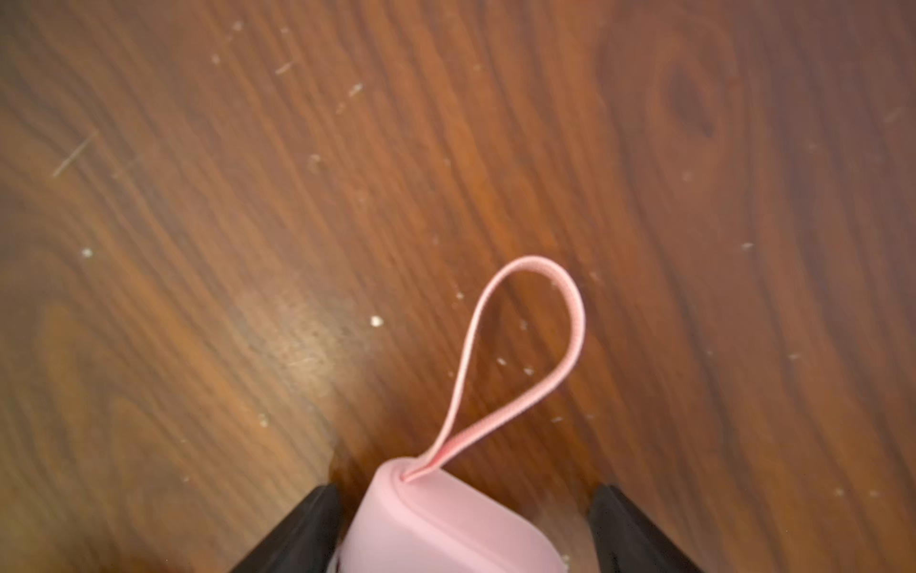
relative position of the pink handle wrt fingertips in gripper coords
In cm, please. Count right and up and forward as positive. -> -0.4, 1.4, 0.2
